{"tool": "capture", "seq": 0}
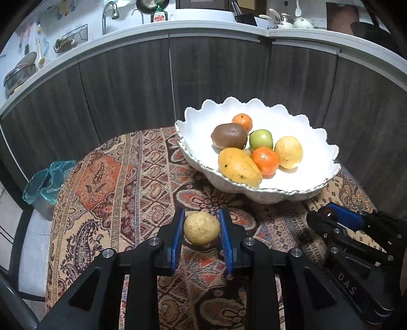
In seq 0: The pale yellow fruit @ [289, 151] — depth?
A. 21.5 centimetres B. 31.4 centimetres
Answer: A.
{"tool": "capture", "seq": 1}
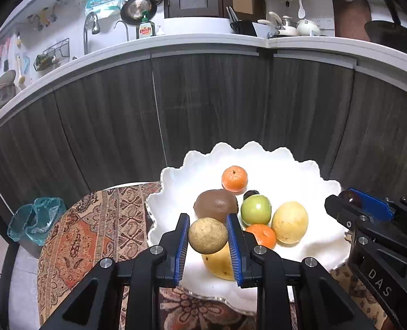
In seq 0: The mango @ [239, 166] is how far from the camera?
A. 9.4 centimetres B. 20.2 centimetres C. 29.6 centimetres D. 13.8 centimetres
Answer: B.
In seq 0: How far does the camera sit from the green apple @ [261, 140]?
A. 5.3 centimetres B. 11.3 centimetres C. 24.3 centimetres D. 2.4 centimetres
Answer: C.
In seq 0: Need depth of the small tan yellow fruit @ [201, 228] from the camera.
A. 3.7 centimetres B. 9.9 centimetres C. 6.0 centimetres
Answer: B.
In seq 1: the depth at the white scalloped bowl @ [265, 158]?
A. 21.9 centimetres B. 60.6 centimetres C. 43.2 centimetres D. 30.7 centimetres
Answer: D.
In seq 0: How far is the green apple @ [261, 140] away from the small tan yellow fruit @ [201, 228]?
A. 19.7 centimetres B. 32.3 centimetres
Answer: A.
